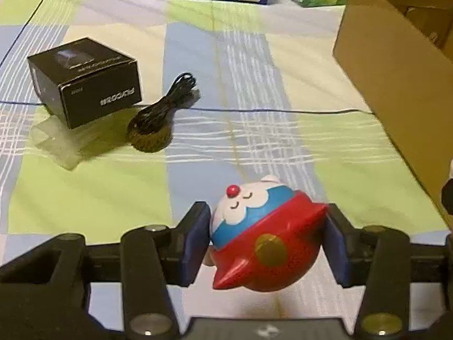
Work out which of the Doraemon figurine and the cardboard box at (447, 75) is closer to the camera.
(A) the Doraemon figurine
(B) the cardboard box
-> A
Planning a pinch grasp on the Doraemon figurine: how wide is it?
(A) 3.9 cm
(B) 2.3 cm
(C) 1.4 cm
(D) 0.8 cm
-> A
Camera-to-black box at (82, 80) range?
(A) 31.2 cm
(B) 17.5 cm
-> A
The black box at (82, 80) and the Doraemon figurine at (265, 225): distance?
(A) 24.9 cm
(B) 42.0 cm
-> A
